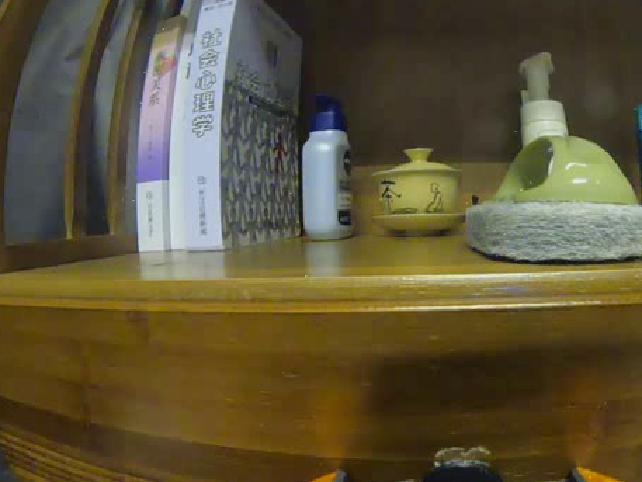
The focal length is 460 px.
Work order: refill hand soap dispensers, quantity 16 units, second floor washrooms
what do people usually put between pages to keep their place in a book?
a bookmark
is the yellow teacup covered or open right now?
It is covered with its lid.
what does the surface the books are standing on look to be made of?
It looks like varnished wood.
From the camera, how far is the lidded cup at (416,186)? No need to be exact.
About 36 centimeters.
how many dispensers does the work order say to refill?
16 units
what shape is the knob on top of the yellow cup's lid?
round and flat-topped
